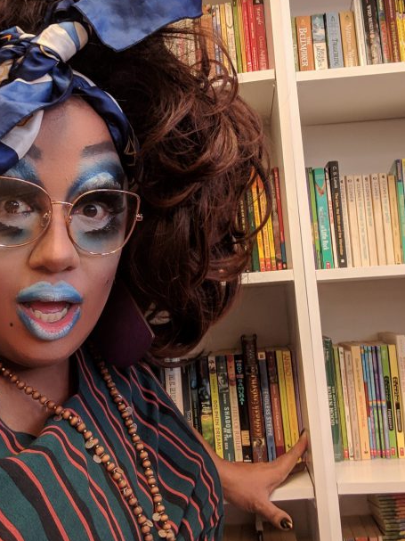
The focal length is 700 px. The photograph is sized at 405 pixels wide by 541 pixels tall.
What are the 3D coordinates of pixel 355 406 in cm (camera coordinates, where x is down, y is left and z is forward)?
(30, -34, 157)

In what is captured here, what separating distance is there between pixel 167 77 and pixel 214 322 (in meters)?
0.41

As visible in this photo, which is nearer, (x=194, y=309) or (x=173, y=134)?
(x=173, y=134)

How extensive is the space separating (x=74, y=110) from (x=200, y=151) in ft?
0.71

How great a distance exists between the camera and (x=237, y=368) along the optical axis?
1.57 m

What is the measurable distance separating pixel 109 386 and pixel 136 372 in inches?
4.4

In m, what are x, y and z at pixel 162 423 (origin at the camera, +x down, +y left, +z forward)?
(0.21, 0.06, 0.97)

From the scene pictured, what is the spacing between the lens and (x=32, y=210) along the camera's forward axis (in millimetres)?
699

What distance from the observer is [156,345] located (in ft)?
3.59

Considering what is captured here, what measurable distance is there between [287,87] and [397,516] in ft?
3.04

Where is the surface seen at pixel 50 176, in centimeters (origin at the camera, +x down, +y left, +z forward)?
(-10, 16, 71)

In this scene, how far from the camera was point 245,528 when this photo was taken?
1.73 m

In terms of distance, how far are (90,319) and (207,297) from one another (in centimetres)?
35

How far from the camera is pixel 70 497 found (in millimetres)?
661

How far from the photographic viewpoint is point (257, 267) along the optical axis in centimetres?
153

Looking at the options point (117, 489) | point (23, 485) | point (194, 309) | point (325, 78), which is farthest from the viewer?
point (325, 78)

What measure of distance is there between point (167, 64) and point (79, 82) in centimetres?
18

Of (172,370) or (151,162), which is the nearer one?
(151,162)

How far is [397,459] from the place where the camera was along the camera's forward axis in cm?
155

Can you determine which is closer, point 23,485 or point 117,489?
point 23,485

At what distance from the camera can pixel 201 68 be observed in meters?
0.95

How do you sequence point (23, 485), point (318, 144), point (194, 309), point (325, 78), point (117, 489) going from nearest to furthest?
point (23, 485) < point (117, 489) < point (194, 309) < point (325, 78) < point (318, 144)

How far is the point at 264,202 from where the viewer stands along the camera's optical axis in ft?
5.19
